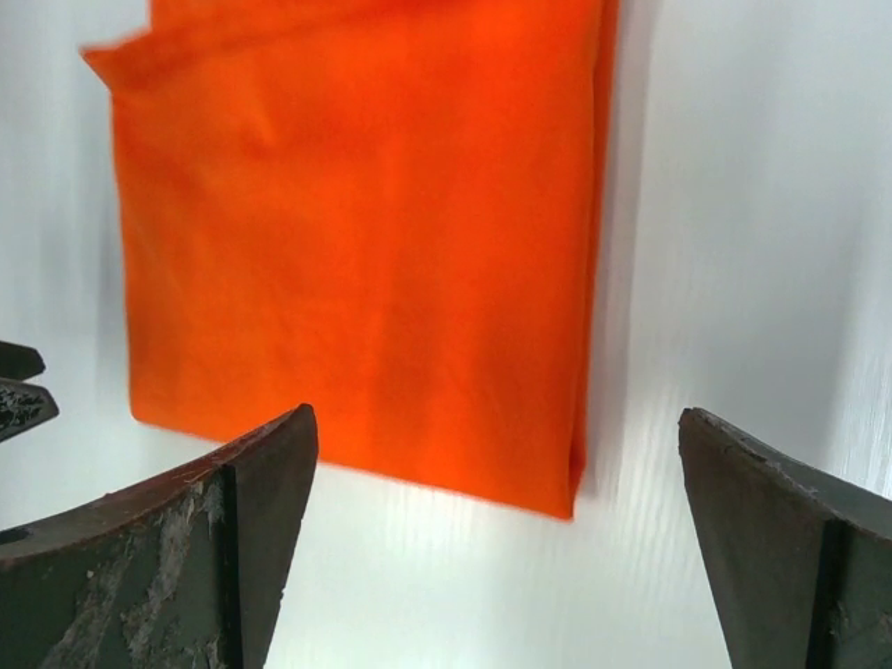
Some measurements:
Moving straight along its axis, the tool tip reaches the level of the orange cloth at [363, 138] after 4.7 in.
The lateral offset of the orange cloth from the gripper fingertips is 2.0 in left.
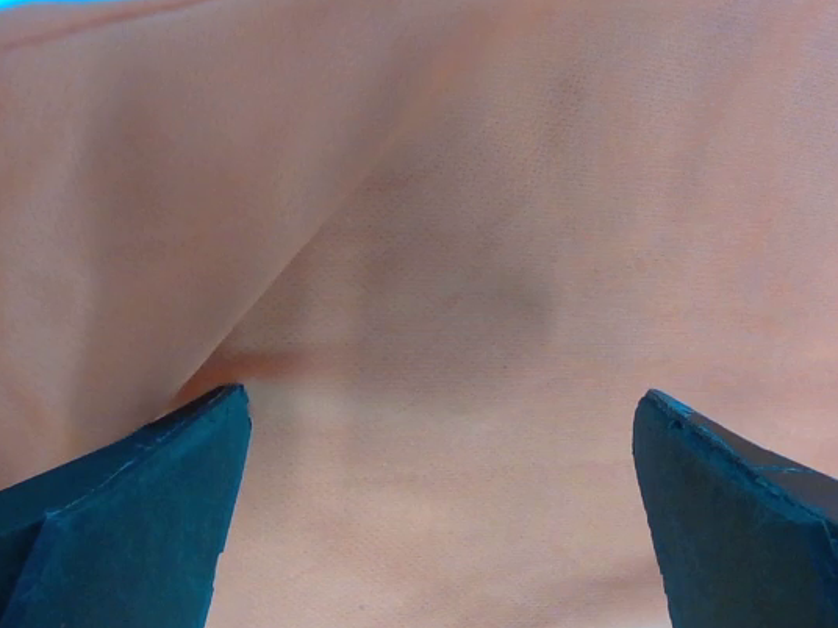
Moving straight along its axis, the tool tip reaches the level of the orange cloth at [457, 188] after 1.5 in.
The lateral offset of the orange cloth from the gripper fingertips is 0.2 in right.
